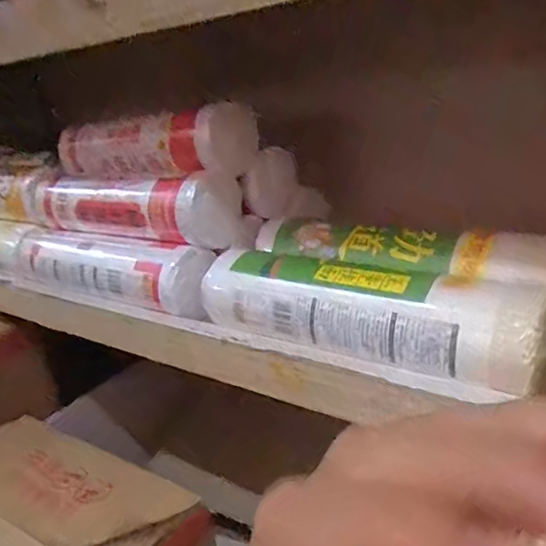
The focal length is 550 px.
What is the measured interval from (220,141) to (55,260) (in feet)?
0.73

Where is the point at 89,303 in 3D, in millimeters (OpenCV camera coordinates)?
(-179, 30, 541)

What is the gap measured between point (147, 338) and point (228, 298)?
0.439 ft

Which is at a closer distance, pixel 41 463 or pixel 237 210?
pixel 237 210

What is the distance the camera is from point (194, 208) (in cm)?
46.1

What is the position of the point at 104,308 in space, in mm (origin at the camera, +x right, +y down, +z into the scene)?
(-162, 34, 532)

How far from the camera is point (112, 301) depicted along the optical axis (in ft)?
1.72

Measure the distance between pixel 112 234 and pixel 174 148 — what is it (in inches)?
4.46

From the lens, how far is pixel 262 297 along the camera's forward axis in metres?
0.40

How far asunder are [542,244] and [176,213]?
0.28 m

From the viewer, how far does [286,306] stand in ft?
1.28

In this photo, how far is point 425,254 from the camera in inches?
15.71

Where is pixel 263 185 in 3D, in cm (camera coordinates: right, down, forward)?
(-0.9, -8.3, 52.6)

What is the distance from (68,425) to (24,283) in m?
0.25

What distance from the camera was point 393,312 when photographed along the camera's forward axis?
0.35 m

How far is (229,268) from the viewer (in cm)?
43.6

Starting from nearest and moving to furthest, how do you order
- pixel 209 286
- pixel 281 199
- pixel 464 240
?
pixel 464 240 < pixel 209 286 < pixel 281 199

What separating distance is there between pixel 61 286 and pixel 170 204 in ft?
0.56

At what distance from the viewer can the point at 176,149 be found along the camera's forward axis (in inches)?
19.44

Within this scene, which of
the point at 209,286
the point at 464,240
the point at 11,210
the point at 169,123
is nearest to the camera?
the point at 464,240

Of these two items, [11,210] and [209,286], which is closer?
[209,286]

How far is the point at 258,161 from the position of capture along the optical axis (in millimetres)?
511
